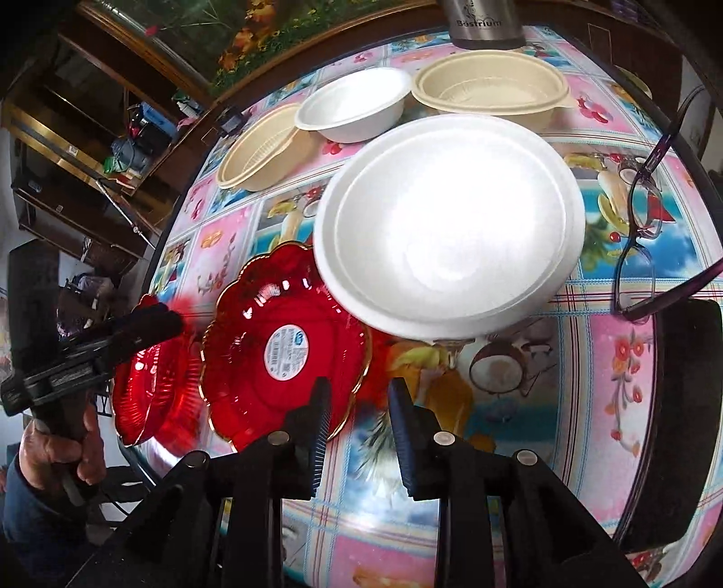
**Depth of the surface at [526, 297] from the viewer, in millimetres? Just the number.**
97

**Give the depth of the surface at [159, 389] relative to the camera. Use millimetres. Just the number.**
237

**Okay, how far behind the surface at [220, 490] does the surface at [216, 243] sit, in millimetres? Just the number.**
264

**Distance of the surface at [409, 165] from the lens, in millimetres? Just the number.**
170

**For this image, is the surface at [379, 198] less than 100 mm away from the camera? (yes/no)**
no

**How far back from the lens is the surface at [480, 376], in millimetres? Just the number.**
144

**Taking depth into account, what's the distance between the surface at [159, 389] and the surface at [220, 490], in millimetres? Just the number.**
250

